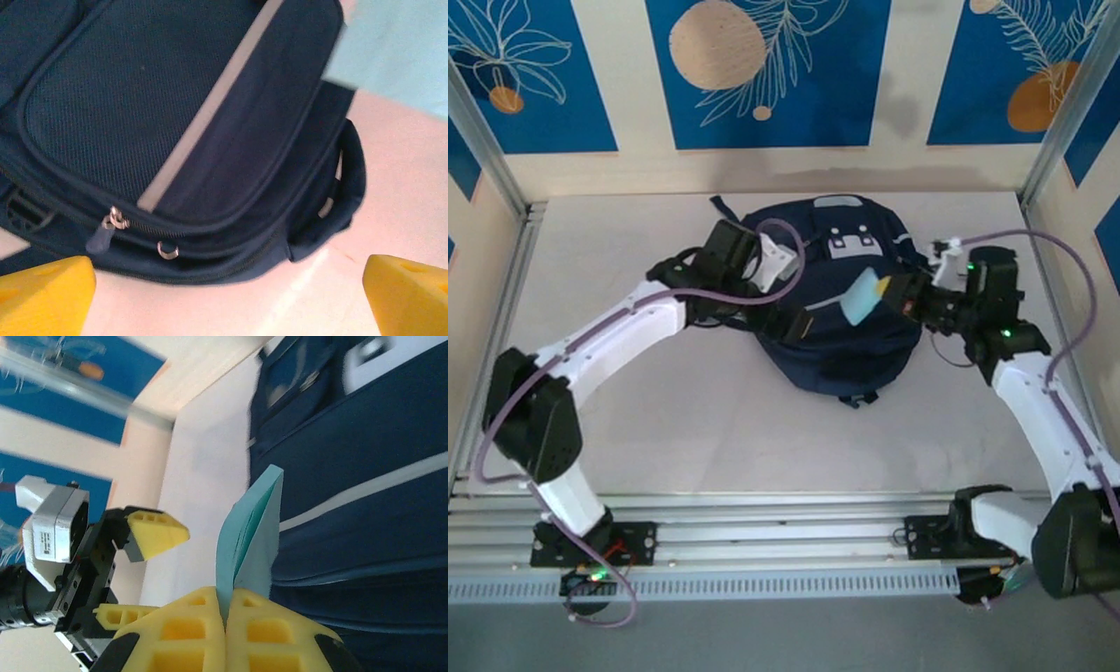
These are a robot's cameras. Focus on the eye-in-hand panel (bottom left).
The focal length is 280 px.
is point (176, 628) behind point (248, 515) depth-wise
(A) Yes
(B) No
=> (B) No
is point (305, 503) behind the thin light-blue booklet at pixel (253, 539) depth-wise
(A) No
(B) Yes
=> (B) Yes
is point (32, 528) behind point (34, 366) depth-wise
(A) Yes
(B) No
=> (B) No
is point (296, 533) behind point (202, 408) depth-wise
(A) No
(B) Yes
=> (A) No
